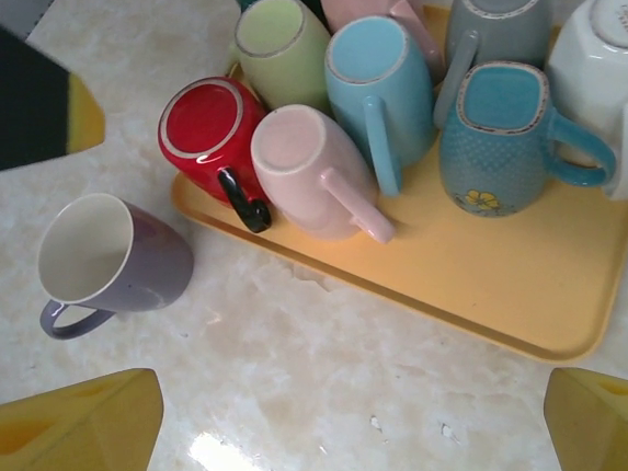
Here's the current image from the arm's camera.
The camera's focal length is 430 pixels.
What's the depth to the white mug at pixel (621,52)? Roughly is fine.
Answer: 24 centimetres
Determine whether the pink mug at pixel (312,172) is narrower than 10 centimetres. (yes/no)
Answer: yes
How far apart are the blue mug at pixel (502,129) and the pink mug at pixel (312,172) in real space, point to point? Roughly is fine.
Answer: 12 centimetres
